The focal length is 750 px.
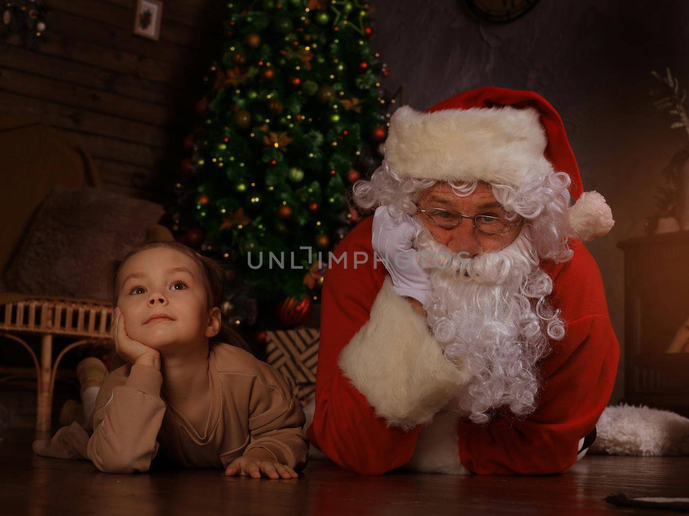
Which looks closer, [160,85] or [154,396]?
[154,396]

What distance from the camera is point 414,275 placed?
1504 mm

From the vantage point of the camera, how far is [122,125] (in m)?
4.27

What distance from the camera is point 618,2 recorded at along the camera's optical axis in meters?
4.22

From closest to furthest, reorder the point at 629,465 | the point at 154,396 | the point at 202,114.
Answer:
the point at 154,396 → the point at 629,465 → the point at 202,114

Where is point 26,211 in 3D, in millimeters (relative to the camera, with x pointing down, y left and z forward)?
(-211, 1442, 3422)

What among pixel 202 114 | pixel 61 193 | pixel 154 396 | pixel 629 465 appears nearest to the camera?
pixel 154 396

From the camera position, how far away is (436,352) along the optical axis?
139 cm

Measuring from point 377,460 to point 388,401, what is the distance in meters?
0.17

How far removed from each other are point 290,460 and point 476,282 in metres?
0.51

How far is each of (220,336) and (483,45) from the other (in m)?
3.37

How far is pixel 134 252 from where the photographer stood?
1.60 metres

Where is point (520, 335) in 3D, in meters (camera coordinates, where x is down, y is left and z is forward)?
(0.16, -0.35, 1.50)

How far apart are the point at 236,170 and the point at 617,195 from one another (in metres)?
2.10

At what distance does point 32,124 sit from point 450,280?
9.47 feet

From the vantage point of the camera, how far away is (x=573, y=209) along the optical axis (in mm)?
1484

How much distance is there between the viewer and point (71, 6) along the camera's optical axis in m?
4.08

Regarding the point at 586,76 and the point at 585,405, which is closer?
the point at 585,405

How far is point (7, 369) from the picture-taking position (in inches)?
132

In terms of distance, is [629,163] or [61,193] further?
[629,163]

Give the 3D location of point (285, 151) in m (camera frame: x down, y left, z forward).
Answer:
(-0.55, 0.30, 3.85)

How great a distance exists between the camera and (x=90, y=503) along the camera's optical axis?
100 centimetres

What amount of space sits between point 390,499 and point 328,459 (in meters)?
0.87
